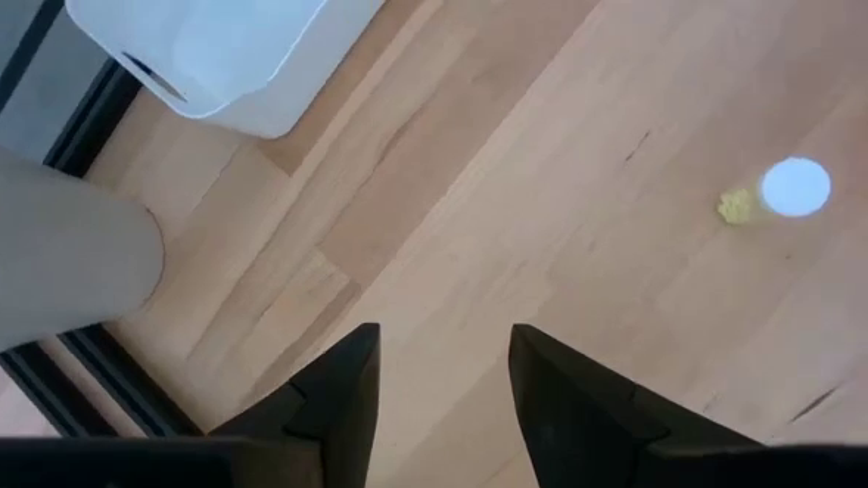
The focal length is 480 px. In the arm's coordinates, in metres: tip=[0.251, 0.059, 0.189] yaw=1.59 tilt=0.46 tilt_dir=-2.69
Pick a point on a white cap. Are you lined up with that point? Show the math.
White cap: pixel (798, 183)
Spot straight below the gripper: (483, 320)
Gap right in the picture ≈ 0.145 m
Gap up in the picture ≈ 0.064 m
Picture right, in the arm's axes = (cos(yaw), sin(yaw)) = (cos(1.59), sin(1.59)) = (-0.019, 1.000)
Picture up, in the arm's axes = (-sin(yaw), cos(yaw)) = (-1.000, -0.019)
Move = gap right · picture right + gap up · picture up = 0.145 · (-0.019, 1.000) + 0.064 · (-1.000, -0.019) = (-0.067, 0.144) m
Goal = tip + move = (0.251, 0.059) + (-0.067, 0.144) = (0.184, 0.203) m
Length of the move = √((-0.067)² + 0.144²) = 0.159 m
Lined up (within 0.02 m)? 0.159 ≥ 0.02, so no
